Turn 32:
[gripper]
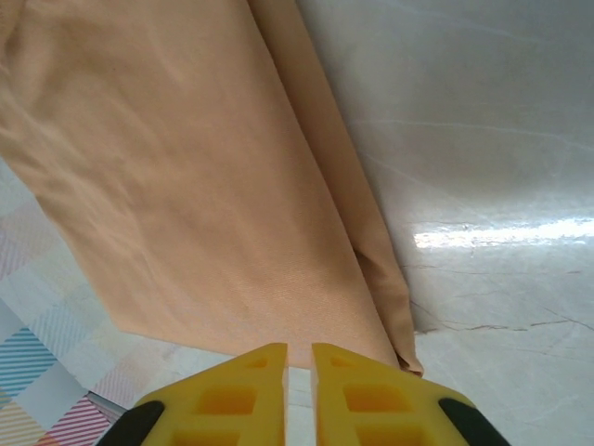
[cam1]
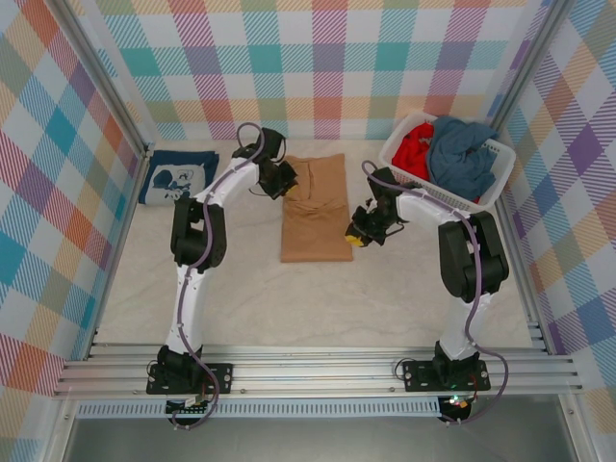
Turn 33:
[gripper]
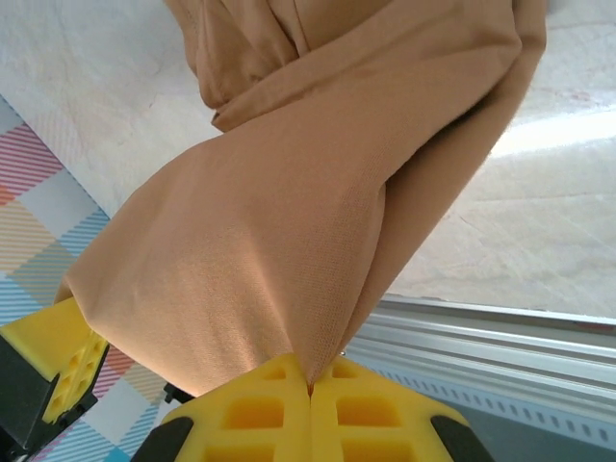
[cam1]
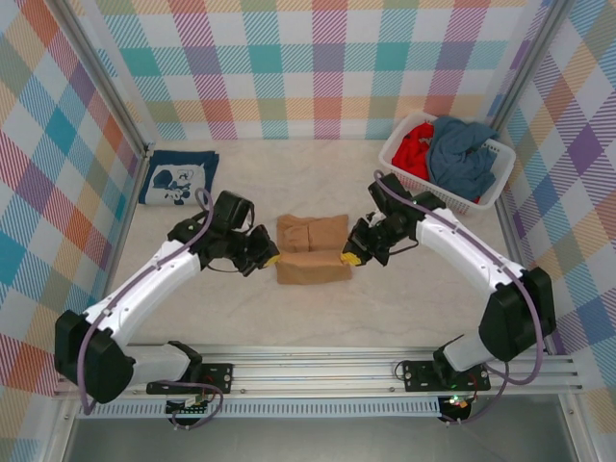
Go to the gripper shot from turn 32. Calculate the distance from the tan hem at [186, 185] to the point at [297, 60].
Approximately 59 mm.
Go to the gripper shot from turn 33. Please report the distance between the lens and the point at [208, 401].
I'd estimate 68 mm.
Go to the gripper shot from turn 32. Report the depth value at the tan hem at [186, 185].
I'd say 127 mm.
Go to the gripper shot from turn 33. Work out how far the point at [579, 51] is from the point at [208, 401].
185 mm or so.
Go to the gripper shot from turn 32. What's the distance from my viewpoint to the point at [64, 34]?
I'd say 126 mm.
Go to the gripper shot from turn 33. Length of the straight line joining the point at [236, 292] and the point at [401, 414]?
Roughly 72 mm.
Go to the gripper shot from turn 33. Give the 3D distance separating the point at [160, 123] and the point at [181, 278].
It comes to 263 mm.
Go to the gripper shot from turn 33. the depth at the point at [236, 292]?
Somewhere near 123 mm.
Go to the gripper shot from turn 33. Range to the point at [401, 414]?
Approximately 63 mm.
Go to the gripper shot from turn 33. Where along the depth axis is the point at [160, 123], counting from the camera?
357 mm.
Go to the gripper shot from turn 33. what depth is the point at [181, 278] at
Somewhere near 141 mm.
